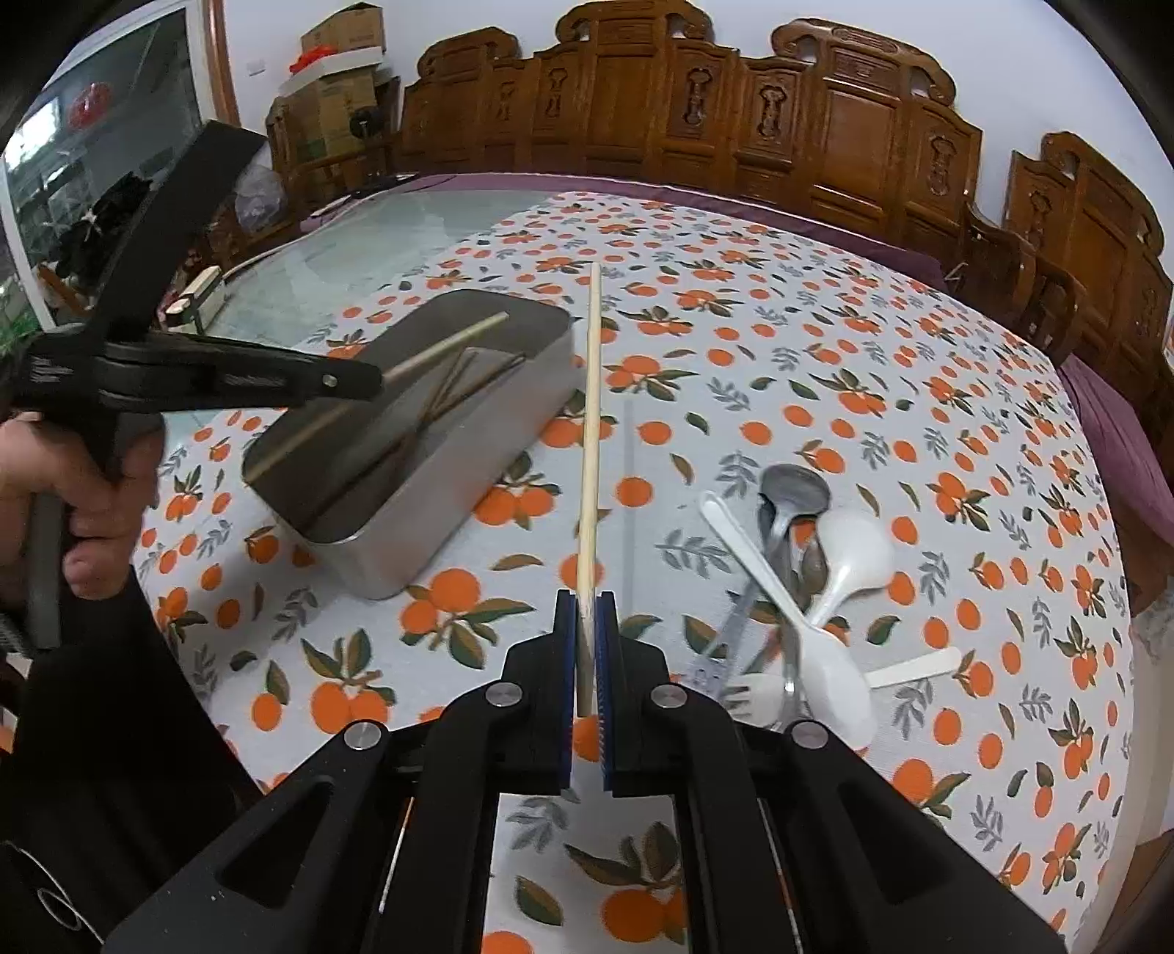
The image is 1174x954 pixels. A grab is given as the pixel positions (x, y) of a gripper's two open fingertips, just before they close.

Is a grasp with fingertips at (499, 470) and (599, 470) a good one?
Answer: No

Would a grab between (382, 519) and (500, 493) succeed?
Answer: Yes

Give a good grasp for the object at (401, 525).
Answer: [[269, 555], [329, 521]]

